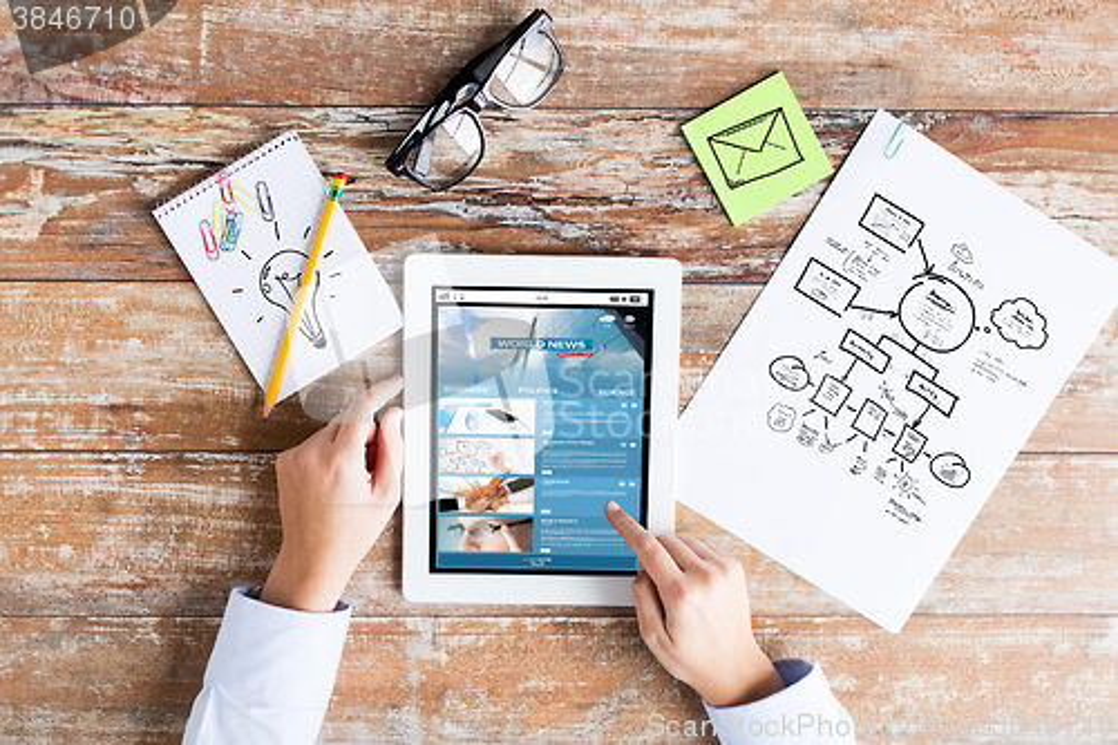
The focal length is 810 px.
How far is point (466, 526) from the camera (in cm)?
55.6
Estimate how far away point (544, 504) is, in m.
0.558
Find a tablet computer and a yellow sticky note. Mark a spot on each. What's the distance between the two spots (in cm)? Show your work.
Tablet computer: at (537, 421), depth ~ 55.3 cm
Yellow sticky note: at (756, 148), depth ~ 55.5 cm
Offset across the image ~ 23.9 cm
Depth offset = 55.5 - 55.3 = 0.2 cm
Straight-line distance = sqrt(offset across the image**2 + depth offset**2) = sqrt(23.9**2 + 0.2**2) = 23.9 cm
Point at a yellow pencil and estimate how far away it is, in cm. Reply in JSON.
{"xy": [302, 294], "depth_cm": 54.2}
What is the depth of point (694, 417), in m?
0.565
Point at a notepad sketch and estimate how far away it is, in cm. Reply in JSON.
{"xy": [271, 262], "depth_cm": 55.0}
